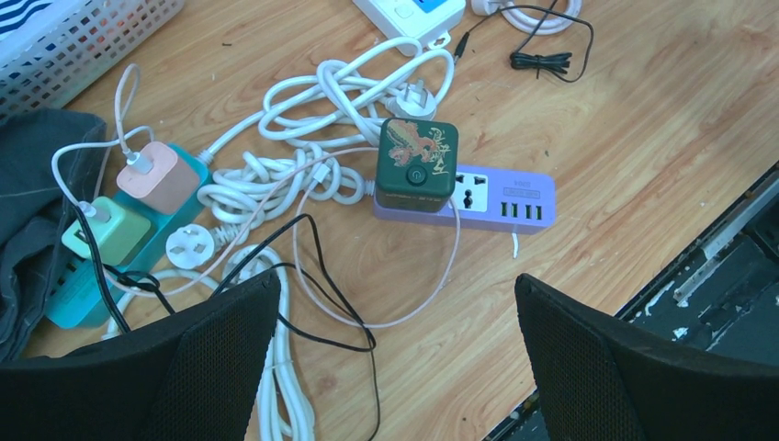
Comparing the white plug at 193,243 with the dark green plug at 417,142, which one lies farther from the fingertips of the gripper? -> the white plug
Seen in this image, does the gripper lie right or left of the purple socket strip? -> left
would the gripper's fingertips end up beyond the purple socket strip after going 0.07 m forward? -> nope
